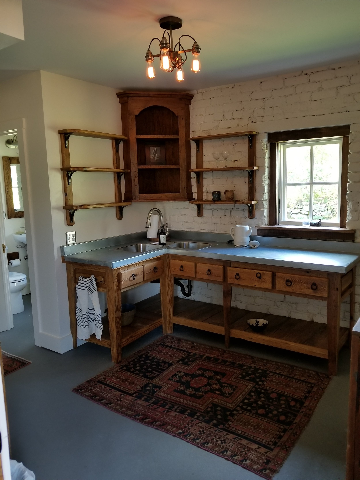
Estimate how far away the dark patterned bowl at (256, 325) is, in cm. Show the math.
Opposite edges: (246, 323), (268, 323)
Actual span ≈ 18.9 cm
Span in the image = 268 - 246 = 22 px
Focal length ≈ 370 px
Depth = focal length × actual span / span in the image = 370 × 18.9 / 22 = 317.9 cm
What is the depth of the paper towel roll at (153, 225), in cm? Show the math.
Opposite edges: (154, 214), (151, 237)
Actual span ≈ 26.0 cm
Span in the image = √((154 - 151)² + (237 - 214)²) = 23 px
Depth = focal length × actual span / span in the image = 370 × 26.0 / 23 = 418.3 cm
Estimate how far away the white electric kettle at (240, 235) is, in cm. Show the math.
Opposite edges: (229, 232), (251, 232)
Actual span ≈ 20.8 cm
Span in the image = 251 - 229 = 22 px
Depth = focal length × actual span / span in the image = 370 × 20.8 / 22 = 349.8 cm
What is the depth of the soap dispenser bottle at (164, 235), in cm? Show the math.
Opposite edges: (166, 222), (161, 245)
Actual span ≈ 24.0 cm
Span in the image = √((166 - 161)² + (245 - 222)²) = 24 px
Depth = focal length × actual span / span in the image = 370 × 24.0 / 24 = 370.0 cm
